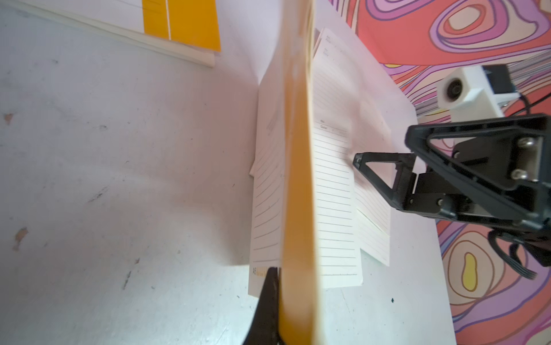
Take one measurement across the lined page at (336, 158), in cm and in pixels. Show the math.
Real size ≈ 41.1 cm
Edge pixels: (335, 39), (338, 286)
Size in pixels = sqrt((338 - 335)^2 + (286 - 39)^2) = 247 px
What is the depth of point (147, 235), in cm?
13.6
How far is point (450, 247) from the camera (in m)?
0.58
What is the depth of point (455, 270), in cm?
56.1
